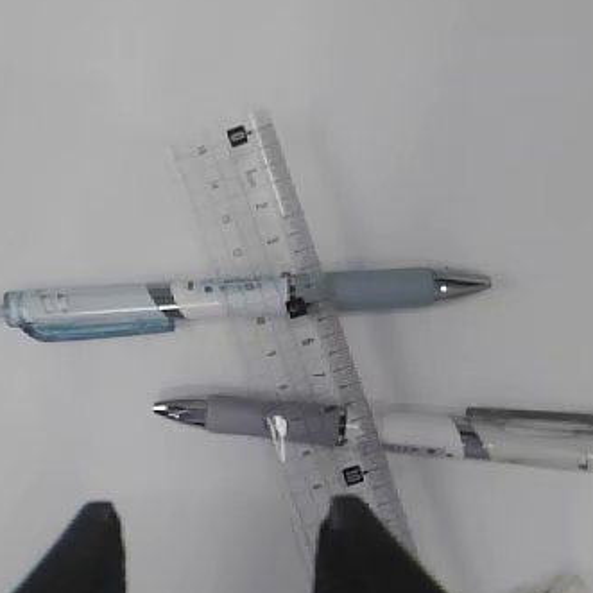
Operator: which way does the blue pen at (95,309) need to move to get to the ruler at (300,366)? left or right?
Robot: Right
Operator: Seen in this image, does the gripper lie left or right of the grey pen at (434,432)?
Robot: Left
Operator: Does moving the gripper forward 0.09 meters result in the fingertips passing the ruler at (300,366)?
Robot: No
Operator: If the gripper moves 0.2 meters forward, will its fingertips overshoot the grey pen at (434,432)?
Robot: Yes
Operator: If the robot picked up the grey pen at (434,432) and carried it over to the blue pen at (95,309), would it move up or down in the image?
Robot: Up
